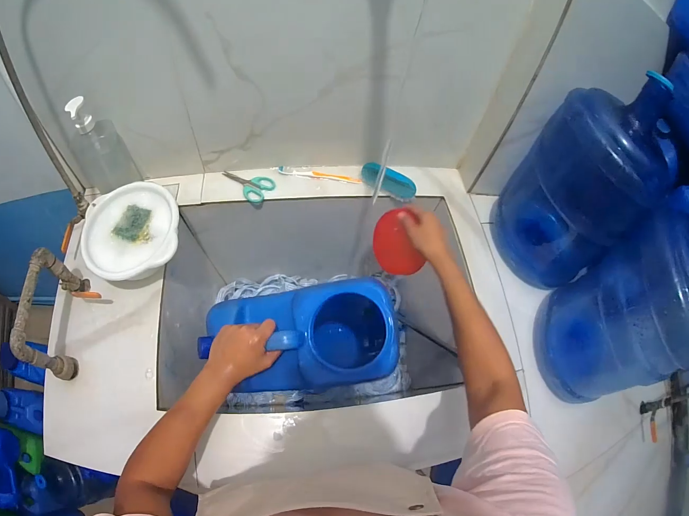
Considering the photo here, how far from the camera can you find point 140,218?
51.5 cm

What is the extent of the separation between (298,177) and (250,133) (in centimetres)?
14.1

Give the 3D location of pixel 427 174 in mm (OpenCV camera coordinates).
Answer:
(194, -193, 724)

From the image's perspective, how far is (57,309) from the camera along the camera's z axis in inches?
17.75

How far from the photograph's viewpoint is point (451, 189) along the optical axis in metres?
0.713

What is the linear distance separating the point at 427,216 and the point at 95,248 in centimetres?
58.6

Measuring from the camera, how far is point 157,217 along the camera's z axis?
521mm

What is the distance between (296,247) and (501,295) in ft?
1.885

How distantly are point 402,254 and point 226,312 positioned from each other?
320 mm

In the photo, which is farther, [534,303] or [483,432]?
[534,303]

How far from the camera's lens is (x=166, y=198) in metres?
0.524

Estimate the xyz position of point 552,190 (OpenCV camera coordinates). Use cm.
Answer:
(35.8, -11.1, 46.6)

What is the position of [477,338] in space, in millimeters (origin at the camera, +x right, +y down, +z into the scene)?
(173, 104, 389)

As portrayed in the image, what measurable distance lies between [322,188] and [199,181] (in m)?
0.268

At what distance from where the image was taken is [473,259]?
63.9 centimetres

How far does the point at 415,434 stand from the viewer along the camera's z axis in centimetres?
46.9

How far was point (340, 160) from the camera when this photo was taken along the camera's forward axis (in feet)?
2.215

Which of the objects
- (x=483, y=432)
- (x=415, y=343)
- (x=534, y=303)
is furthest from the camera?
(x=415, y=343)

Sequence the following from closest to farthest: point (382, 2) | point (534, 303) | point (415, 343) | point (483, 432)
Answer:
point (483, 432) < point (382, 2) < point (534, 303) < point (415, 343)

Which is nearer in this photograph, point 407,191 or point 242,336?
point 242,336

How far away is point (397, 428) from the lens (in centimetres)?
47.1

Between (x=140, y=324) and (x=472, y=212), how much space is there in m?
0.718
